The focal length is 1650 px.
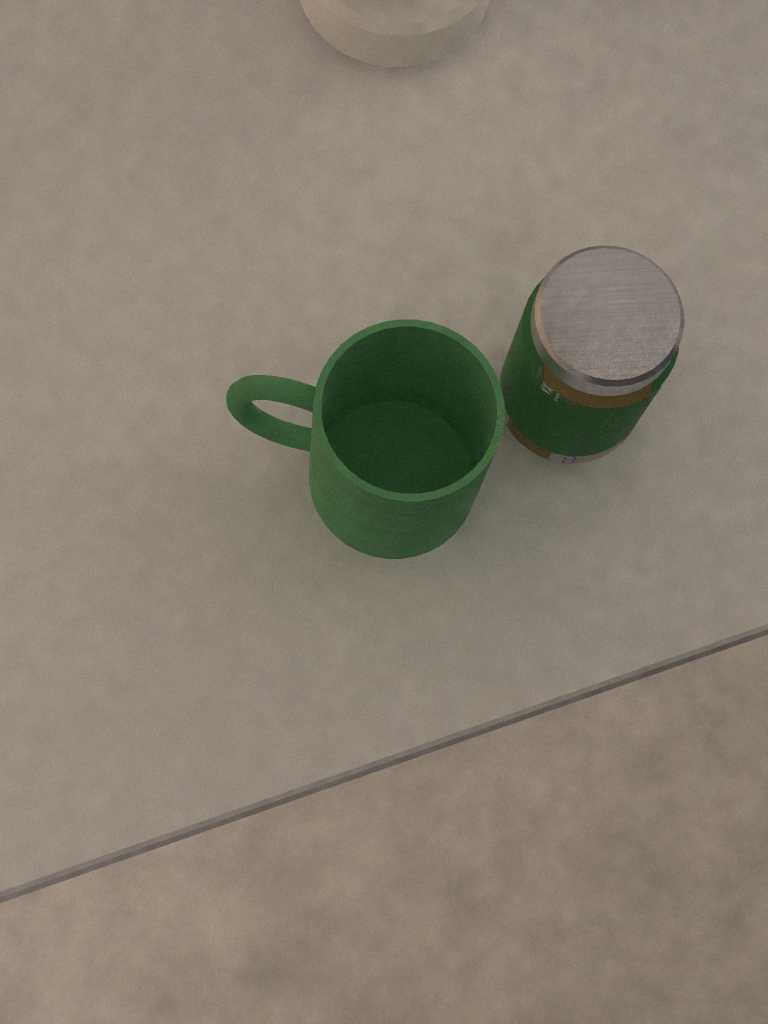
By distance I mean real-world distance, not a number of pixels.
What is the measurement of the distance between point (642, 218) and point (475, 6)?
12.2cm

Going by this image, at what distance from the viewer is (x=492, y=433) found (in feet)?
2.093

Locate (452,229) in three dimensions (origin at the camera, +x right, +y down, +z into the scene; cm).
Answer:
(3.1, -12.8, 75.0)

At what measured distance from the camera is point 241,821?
62.47 inches

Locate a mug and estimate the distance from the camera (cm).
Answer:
[389, 434], 71.8 cm

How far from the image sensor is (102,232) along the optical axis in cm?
73.9

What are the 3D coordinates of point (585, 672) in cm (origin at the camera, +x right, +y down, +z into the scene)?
(8.5, 6.8, 70.0)

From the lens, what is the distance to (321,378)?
0.629 m

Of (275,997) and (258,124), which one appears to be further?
(275,997)

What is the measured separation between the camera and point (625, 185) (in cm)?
76.1

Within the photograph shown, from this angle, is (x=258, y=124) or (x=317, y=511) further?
(x=258, y=124)

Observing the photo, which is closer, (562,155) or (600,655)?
(600,655)

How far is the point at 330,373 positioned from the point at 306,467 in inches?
3.54

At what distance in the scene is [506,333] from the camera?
0.738 metres

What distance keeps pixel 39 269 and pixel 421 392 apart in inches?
7.08

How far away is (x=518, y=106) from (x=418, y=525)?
230mm

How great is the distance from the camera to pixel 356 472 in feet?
2.337

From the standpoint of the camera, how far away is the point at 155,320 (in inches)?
28.71
